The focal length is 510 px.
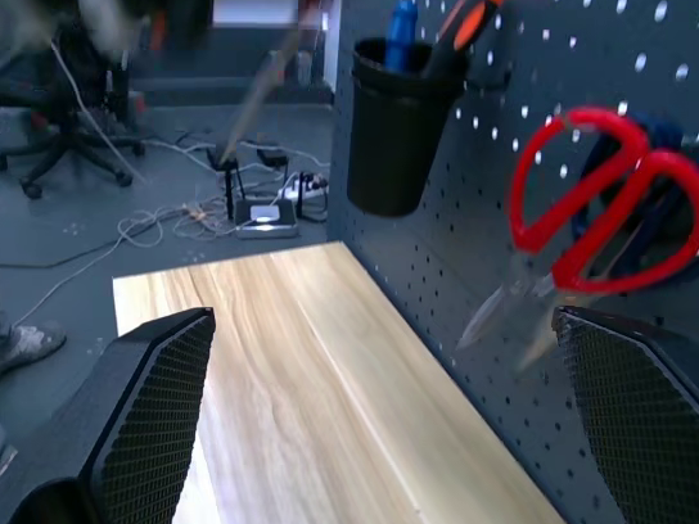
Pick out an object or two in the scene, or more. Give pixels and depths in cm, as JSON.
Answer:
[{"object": "orange-handled screwdriver", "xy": [463, 18], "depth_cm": 31.9}]

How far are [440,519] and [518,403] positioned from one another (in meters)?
0.104

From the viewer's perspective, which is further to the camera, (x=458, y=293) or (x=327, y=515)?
(x=458, y=293)

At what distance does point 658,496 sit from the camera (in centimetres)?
7.3

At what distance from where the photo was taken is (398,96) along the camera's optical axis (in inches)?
12.90

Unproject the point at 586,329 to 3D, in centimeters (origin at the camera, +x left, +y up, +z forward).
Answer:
(-4.3, -1.2, 9.4)

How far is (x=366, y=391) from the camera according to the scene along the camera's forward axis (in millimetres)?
448

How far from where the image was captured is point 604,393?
88 mm

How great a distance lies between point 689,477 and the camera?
0.219 ft

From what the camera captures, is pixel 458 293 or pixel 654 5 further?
pixel 458 293

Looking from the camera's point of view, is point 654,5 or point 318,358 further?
point 318,358

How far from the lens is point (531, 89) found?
32.2 centimetres

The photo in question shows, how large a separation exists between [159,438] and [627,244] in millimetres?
245

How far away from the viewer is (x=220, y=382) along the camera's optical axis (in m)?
0.443

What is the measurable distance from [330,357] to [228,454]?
136 millimetres

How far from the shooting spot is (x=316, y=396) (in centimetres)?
43.9

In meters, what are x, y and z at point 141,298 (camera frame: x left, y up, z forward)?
(0.220, -0.039, 0.529)

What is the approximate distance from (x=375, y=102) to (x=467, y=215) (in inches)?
4.81
